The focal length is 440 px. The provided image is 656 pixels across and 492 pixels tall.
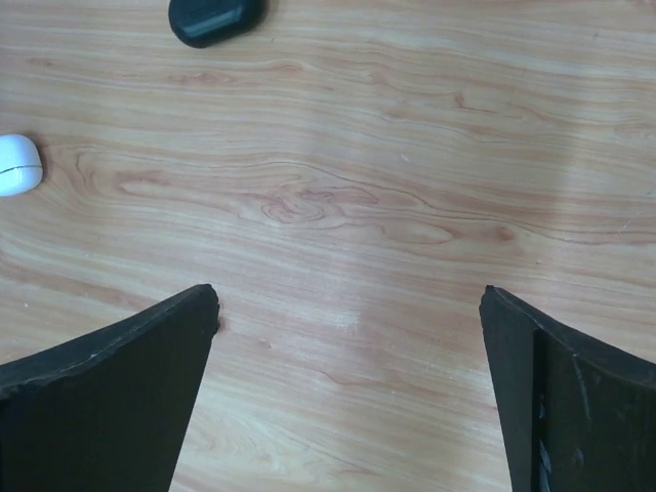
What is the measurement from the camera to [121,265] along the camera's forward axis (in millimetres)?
362

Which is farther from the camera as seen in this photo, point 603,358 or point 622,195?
point 622,195

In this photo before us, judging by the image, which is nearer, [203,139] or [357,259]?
[357,259]

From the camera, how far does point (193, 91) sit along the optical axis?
0.316 meters

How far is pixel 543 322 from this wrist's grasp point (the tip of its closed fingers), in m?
0.067

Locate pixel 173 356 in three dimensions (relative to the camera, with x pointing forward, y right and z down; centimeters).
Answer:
(12.1, -4.1, 2.9)

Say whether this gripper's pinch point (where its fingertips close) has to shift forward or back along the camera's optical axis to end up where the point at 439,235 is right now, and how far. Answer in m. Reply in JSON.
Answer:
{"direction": "forward", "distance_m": 0.119}

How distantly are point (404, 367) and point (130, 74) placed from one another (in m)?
0.288

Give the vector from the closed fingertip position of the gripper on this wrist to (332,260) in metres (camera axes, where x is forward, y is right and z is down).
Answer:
(0.147, -0.002, -0.007)

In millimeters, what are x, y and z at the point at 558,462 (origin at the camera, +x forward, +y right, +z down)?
(84, 46, 43)

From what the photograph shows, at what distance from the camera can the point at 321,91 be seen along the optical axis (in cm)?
28.2

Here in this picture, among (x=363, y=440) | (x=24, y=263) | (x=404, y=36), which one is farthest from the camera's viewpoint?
(x=24, y=263)

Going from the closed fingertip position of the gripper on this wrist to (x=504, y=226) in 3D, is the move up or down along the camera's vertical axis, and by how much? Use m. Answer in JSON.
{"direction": "up", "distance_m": 0.029}

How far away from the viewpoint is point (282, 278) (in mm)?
311

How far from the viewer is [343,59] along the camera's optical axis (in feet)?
0.900

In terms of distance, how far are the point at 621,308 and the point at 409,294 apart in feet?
0.401

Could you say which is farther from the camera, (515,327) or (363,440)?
(363,440)

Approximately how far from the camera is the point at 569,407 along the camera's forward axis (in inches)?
3.11

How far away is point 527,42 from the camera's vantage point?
23.5 cm

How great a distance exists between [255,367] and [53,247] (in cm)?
20.6

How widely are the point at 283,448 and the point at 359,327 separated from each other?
11.6cm

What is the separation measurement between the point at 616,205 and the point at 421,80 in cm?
13.2

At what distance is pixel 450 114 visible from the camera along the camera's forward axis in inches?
10.07

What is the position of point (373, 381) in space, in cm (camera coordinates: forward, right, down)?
(29.7, 3.1, 9.2)

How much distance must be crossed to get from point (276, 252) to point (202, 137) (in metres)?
0.098

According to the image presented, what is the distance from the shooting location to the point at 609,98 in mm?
225

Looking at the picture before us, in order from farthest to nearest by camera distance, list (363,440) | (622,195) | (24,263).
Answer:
(24,263)
(363,440)
(622,195)
